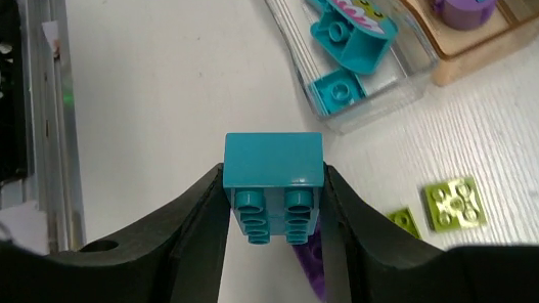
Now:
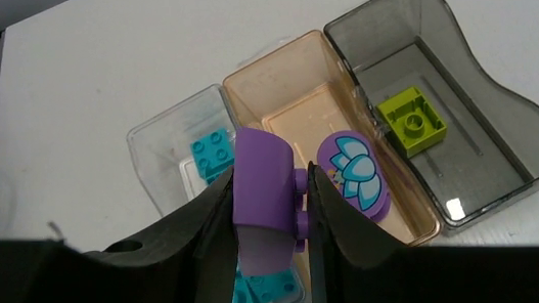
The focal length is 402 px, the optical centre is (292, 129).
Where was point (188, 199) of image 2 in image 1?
[283, 17]
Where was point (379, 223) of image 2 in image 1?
[483, 26]
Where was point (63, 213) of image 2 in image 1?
[152, 41]
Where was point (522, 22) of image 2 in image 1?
out of view
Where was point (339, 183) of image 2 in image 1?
out of view
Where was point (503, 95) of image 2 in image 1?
out of view
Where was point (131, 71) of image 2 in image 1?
out of view
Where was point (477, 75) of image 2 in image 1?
out of view
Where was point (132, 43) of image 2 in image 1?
out of view
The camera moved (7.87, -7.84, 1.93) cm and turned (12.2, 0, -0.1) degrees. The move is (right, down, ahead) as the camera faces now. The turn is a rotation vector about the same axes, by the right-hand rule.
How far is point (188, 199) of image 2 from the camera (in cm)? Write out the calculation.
Same point in image 1: (283, 17)
Lens distortion: small
Without the rotation = (283, 17) rotated by (-12.2, 0, 0.1) degrees = (283, 105)
Disparity in x = 283 - 188 = 95 px
Pixels from centre = 283 - 292 = -9 px
Depth = (focal length * move right - pixels from centre * move ahead) / disparity = (402 * 7.87 - (-9) * 1.93) / 95 = (3163.74 - (-17.37)) / 95 = 3181.11 / 95 = 33.5 cm
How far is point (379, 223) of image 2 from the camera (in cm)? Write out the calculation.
Same point in image 1: (483, 26)
Lens distortion: small
Without the rotation = (483, 26) rotated by (-12.2, 0, 0.1) degrees = (477, 114)
Disparity in y = 114 - 223 = -109 px
Pixels from centre = 114 - 129 = -15 px
Depth = (focal length * move down - pixels from centre * move ahead) / disparity = (402 * (-7.84) - (-15) * 1.93) / (-109) = (-3151.68 - (-28.95)) / (-109) = -3122.73 / (-109) = 28.6 cm
